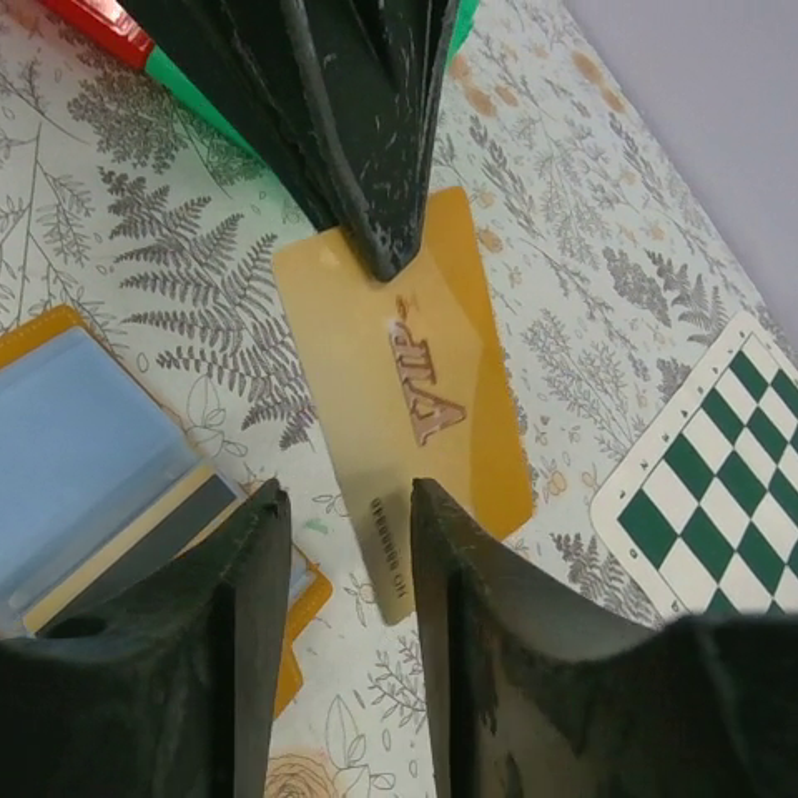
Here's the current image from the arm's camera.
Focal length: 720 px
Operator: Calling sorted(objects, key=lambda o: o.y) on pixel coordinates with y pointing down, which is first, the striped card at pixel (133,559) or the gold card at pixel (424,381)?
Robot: the gold card
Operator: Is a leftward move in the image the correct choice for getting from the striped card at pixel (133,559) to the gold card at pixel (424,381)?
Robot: no
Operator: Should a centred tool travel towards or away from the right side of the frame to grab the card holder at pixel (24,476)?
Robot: away from
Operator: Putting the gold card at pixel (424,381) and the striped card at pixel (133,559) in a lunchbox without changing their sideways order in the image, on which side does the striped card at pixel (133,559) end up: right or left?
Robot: left
